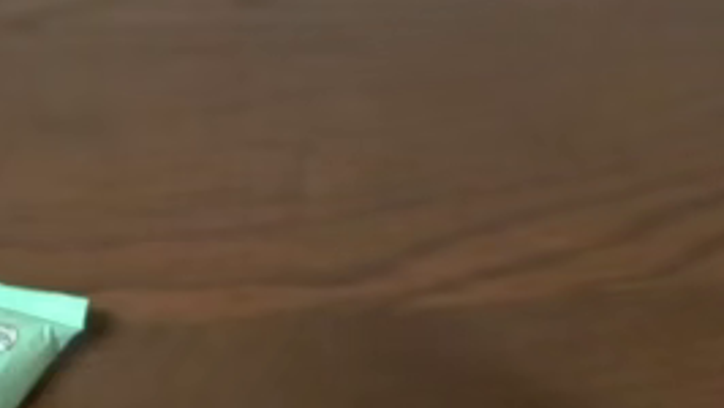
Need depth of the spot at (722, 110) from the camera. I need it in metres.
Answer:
Maybe 0.413 metres.
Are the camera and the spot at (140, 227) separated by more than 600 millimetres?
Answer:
No.
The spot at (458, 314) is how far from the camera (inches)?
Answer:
Somewhere near 12.5 inches.
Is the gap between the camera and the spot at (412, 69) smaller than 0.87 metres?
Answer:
Yes.
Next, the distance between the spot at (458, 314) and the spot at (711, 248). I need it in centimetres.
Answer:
~10.3 centimetres
